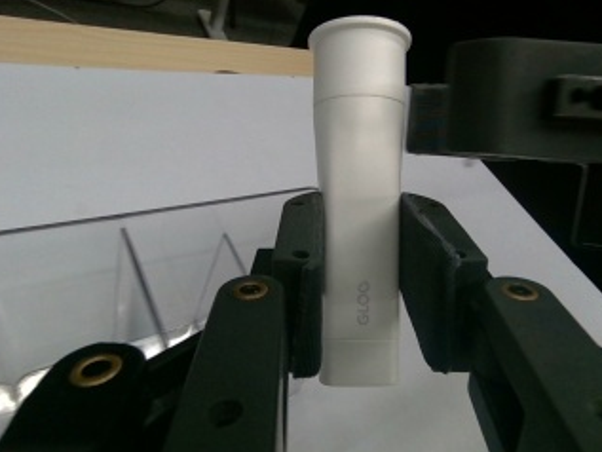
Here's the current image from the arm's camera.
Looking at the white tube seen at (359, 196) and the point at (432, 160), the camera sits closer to the white tube seen at (359, 196).
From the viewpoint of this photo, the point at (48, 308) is 5.7 inches away.
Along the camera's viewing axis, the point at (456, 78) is 3.3 inches out.
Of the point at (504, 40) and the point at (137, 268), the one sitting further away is the point at (137, 268).
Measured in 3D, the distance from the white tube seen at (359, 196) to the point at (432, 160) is 15.0 inches.
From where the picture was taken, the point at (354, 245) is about 3.8 inches away.
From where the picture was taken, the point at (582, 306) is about 14.9 inches away.
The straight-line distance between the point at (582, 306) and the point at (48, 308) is 16.9 inches.
